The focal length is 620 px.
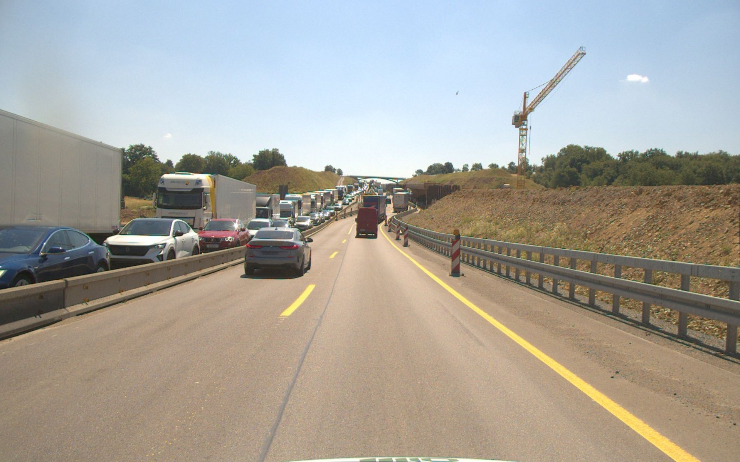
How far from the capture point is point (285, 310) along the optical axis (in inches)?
442

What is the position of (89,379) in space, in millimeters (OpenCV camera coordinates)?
(-2823, 1429, 6126)

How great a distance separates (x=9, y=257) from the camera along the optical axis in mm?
9698

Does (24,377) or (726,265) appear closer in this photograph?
(24,377)

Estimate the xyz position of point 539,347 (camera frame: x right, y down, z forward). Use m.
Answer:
(2.18, 1.54, 8.35)

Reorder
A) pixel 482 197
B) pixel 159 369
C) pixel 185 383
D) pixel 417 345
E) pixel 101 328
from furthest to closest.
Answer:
pixel 482 197 → pixel 101 328 → pixel 417 345 → pixel 159 369 → pixel 185 383

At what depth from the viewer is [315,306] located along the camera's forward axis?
1205 cm

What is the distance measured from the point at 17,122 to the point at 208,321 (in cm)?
904

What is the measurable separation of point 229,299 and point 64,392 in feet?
23.9

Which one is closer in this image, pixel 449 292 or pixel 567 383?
pixel 567 383

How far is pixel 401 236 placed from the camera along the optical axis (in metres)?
54.7

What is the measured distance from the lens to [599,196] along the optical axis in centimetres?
3778

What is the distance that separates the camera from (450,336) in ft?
29.6

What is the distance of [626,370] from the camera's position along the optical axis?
7.03 m

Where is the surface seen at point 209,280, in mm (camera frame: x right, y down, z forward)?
(-4628, 1398, 17257)

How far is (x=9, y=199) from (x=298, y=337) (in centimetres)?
1031

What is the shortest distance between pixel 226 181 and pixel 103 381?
32372mm

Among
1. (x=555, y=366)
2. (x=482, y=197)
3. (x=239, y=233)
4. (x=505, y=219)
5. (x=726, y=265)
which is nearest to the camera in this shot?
(x=555, y=366)

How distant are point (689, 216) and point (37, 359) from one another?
24.4 m

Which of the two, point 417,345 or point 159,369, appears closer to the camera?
point 159,369

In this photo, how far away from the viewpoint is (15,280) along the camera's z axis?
9.48 meters

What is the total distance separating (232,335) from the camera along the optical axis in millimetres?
8798

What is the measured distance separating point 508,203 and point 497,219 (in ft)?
21.8
